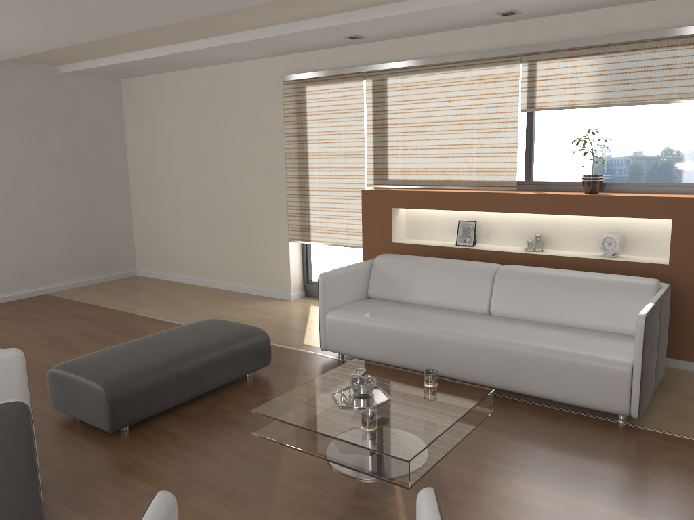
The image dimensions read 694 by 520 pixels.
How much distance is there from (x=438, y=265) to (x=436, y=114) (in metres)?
1.37

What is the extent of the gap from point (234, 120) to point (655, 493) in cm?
529

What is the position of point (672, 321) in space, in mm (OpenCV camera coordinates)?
(2282, 434, 4211)

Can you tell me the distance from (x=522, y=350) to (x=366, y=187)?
2.78 m

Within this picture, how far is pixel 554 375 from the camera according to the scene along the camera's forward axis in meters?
3.53

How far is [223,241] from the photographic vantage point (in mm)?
6909

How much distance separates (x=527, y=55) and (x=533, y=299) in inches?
74.5

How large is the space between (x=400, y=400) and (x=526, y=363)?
99cm

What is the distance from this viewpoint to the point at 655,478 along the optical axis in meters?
2.84

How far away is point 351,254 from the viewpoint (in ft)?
20.3

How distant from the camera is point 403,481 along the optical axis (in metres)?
2.48

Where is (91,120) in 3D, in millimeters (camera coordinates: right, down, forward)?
(-3097, -1686, 7276)

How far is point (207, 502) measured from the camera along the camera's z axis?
107 inches

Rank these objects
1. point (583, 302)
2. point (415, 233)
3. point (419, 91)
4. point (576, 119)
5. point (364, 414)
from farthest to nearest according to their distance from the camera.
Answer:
point (415, 233) → point (419, 91) → point (576, 119) → point (583, 302) → point (364, 414)

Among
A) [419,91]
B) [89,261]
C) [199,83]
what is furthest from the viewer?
[89,261]

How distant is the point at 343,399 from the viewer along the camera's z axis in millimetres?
3068

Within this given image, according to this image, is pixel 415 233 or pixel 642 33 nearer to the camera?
pixel 642 33

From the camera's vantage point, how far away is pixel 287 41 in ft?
17.2

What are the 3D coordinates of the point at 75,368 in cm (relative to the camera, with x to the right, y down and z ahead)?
(-158, 63, 350)

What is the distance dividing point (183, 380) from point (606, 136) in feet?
11.6

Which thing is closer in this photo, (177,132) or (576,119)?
(576,119)

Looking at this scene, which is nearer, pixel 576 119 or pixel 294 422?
pixel 294 422

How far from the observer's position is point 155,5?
153 inches
